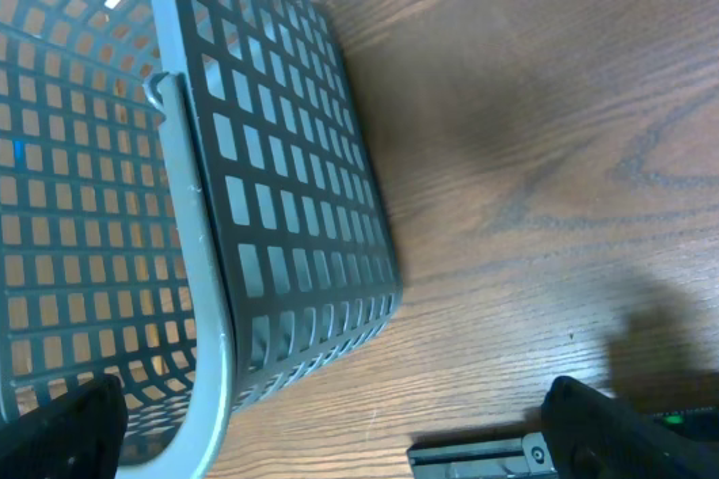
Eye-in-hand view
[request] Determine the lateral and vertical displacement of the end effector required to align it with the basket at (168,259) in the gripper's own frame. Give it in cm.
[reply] 15.5cm left and 12.7cm down
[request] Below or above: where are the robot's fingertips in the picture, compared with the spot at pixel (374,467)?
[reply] Above
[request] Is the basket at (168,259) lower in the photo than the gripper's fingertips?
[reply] No
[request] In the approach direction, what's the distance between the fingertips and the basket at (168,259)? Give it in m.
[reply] Approximately 0.302m
